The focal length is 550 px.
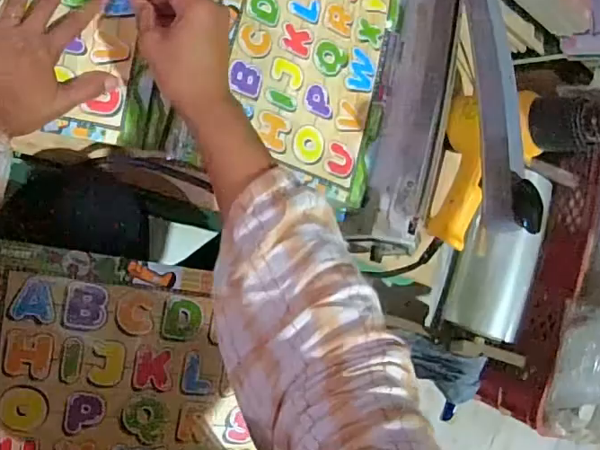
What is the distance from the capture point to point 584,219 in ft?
3.179

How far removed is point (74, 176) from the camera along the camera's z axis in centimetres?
47.0

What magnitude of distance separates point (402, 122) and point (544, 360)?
23.95 inches

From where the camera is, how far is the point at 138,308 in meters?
0.407

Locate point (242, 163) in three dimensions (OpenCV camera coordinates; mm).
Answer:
(-39, -42, 380)

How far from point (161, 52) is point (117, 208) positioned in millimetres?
161

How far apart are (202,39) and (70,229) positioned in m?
0.212

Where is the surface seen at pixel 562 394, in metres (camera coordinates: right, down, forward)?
(0.495, 0.279, 0.889)

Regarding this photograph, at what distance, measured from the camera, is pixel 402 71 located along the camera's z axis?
1.942ft

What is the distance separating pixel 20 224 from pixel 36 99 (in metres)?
0.120

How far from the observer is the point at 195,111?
15.25 inches

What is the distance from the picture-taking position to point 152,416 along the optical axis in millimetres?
411

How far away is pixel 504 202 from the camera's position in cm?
46.2

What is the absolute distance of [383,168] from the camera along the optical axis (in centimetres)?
58.1

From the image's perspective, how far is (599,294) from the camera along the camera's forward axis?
3.059 ft

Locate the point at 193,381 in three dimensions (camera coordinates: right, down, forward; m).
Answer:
(-0.083, 0.127, 0.431)
